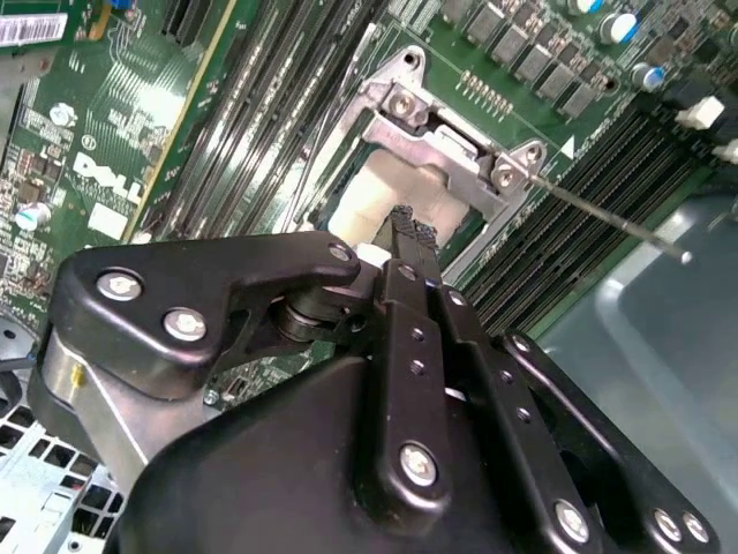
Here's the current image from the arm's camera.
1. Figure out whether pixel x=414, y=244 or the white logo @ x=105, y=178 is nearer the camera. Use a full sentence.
Between pixel x=414, y=244 and the white logo @ x=105, y=178, the nearer to the camera turns out to be pixel x=414, y=244.
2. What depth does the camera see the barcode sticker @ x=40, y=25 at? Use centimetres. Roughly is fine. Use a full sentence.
Relative to the camera, the barcode sticker @ x=40, y=25 sits at a depth of 11 cm.
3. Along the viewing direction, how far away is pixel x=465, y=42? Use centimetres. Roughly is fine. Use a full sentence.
From the viewpoint of this photo, pixel x=465, y=42 is 15 cm away.
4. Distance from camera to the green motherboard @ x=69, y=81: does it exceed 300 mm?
no
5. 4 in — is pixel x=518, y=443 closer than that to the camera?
yes
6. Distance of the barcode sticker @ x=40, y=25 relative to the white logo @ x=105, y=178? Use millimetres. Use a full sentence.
The straight-line distance between the white logo @ x=105, y=178 and the barcode sticker @ x=40, y=25 is 68 mm.
